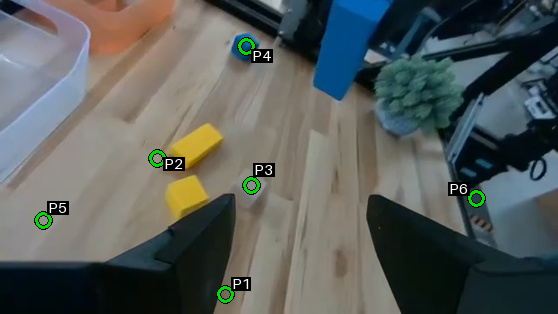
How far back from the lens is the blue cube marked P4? 46.4 centimetres
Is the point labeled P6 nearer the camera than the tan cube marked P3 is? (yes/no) no
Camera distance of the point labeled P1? 26.9 centimetres
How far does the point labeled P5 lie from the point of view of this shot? 23.9 centimetres
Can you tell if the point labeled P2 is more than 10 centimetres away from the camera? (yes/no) yes
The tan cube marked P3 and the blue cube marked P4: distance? 26.3 centimetres
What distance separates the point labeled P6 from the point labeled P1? 207.2 centimetres
